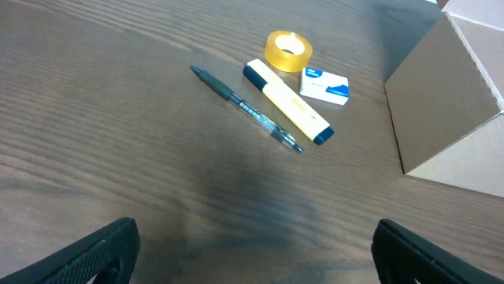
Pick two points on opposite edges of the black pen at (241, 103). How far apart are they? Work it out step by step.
Actual size ~ 14.4 cm
Edge pixels: (191, 65), (302, 151)
Size in the image = sqrt((302 - 191)**2 + (151 - 65)**2) = 140 px
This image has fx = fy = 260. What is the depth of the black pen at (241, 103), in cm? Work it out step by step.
Distance from the camera = focal length * actual size / size in the image = 260 * 14.4 / 140 = 26.7 cm
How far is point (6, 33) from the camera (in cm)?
24.7
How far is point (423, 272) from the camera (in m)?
0.069
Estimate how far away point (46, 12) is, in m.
0.273
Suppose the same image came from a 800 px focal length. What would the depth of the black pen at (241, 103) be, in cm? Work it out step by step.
Distance from the camera = focal length * actual size / size in the image = 800 * 14.4 / 140 = 82.3 cm
